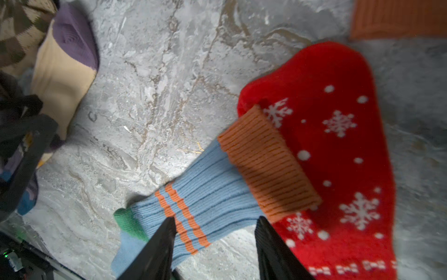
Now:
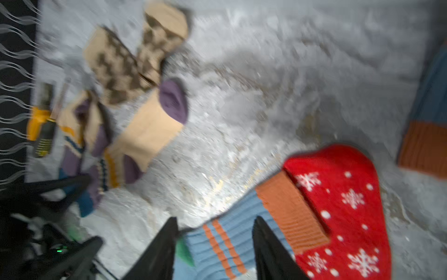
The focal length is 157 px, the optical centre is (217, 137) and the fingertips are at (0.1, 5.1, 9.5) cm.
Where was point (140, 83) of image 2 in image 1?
[28, 16]
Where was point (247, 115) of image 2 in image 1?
[156, 29]
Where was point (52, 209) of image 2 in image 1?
out of view
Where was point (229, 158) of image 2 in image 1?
[147, 97]
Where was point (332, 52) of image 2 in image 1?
out of view
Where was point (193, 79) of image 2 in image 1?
out of view
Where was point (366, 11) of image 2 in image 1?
out of view
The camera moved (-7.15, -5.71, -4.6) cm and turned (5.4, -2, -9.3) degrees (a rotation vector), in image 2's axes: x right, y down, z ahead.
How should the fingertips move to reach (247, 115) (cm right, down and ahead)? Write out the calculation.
Match in image 1: (156, 29)
Lens distortion: small
Corrected for the turn = (156, 29) rotated by (-5.4, 2, 9.3) degrees = (181, 43)
Disparity in y = 43 - 115 = -72 px
Pixels from centre = 43 - 137 = -94 px
Depth = (focal length * move down - pixels from centre * move ahead) / disparity = (157 * (-5.71) - (-94) * (-4.6)) / (-72) = (-896.47 - 432.4) / (-72) = -1328.87 / (-72) = 18.5 cm
Right of the camera ~ 3.5 cm
Down from the camera ~ -2.4 cm
Offset = (right, down, depth) - fingertips = (3.5, -2.4, 18.5) - (0.1, 5.1, 9.5) = (3.4, -7.5, 9.0) cm
Would closing now pinch that exact spot? no
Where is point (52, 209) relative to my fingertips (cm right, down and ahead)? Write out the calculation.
Match in image 1: out of view, so can't triangulate
Depth ~ 21.3 cm
Right of the camera ~ -22.5 cm
Down from the camera ~ 9.2 cm
Offset = (right, down, depth) - fingertips = (-22.5, 9.2, 21.3) - (0.1, 5.1, 9.5) = (-22.6, 4.1, 11.8) cm
Would closing now pinch that exact spot? no
